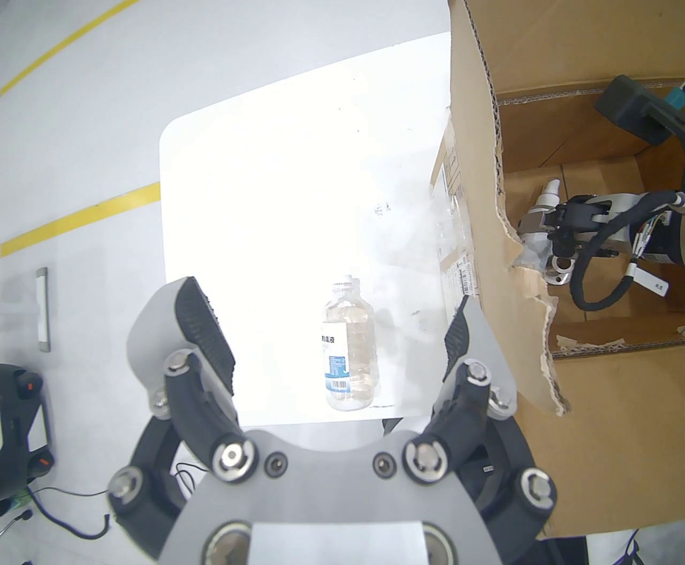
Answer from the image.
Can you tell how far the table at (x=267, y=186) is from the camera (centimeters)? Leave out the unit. 44.4
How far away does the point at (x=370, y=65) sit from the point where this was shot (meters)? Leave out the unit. 0.417
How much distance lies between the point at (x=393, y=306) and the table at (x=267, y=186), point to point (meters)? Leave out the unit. 0.295
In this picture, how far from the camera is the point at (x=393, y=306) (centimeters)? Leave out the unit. 38.8
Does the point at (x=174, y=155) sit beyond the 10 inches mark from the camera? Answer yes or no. yes
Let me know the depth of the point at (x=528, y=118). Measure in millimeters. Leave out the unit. 245
